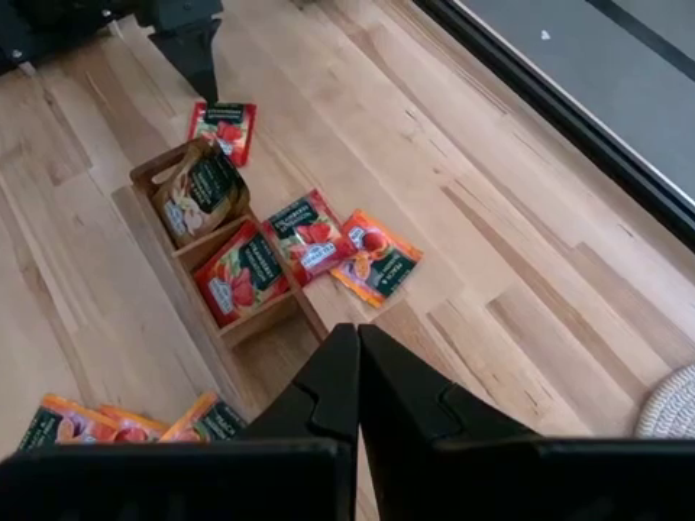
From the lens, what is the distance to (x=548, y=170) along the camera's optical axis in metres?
0.465

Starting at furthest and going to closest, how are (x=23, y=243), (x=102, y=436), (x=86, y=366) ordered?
(x=23, y=243) > (x=86, y=366) > (x=102, y=436)

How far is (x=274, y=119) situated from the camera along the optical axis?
48.7 cm

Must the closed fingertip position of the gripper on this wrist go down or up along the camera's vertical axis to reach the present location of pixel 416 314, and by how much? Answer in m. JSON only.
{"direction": "down", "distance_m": 0.027}

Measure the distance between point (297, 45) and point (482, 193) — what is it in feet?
0.877

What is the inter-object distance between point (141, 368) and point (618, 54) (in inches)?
74.97

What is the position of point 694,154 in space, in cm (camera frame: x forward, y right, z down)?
(153.5, 108.7, -33.5)

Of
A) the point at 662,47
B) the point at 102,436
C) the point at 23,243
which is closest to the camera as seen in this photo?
the point at 102,436

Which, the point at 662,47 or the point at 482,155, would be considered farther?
the point at 662,47

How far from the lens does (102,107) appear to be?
490 millimetres

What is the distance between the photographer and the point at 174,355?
1.268ft

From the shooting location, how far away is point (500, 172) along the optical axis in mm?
463

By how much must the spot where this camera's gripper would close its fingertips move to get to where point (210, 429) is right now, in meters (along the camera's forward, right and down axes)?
(0.246, -0.110, 0.111)

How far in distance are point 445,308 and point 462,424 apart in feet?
1.157

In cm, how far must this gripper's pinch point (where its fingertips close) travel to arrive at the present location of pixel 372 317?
29.6

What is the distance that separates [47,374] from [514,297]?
0.402 m

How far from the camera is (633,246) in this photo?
0.434 meters

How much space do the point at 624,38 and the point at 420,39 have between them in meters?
1.589

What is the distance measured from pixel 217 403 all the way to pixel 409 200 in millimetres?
248

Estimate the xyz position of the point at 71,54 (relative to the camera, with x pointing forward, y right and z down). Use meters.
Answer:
(0.520, -0.319, -0.238)

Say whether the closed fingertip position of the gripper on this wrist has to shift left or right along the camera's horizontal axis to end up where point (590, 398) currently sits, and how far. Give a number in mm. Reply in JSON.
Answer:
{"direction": "right", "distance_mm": 187}

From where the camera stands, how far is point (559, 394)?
381 millimetres

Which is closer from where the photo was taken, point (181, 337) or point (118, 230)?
point (181, 337)

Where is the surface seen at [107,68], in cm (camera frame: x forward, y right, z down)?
(51.2, -27.1, -21.7)

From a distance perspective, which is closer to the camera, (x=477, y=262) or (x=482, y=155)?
(x=477, y=262)

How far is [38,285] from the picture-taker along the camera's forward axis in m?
0.408

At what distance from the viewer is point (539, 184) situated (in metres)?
0.459
